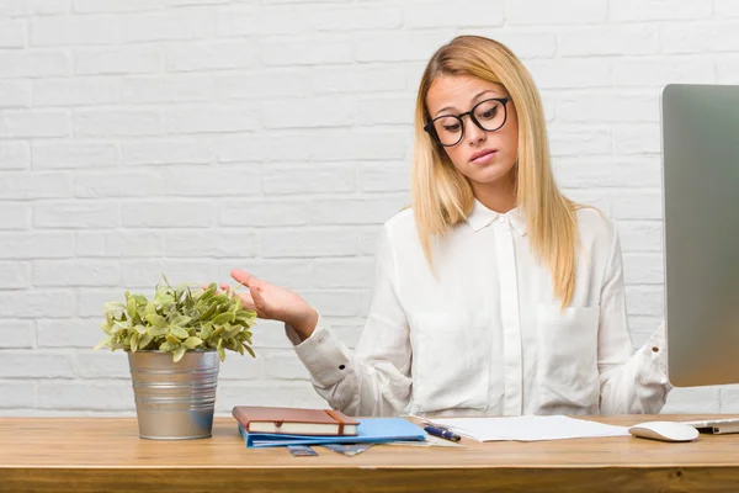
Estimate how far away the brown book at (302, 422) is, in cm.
222.9
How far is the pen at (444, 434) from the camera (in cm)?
226.4
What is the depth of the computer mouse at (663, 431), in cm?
224.9
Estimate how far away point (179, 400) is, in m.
2.276
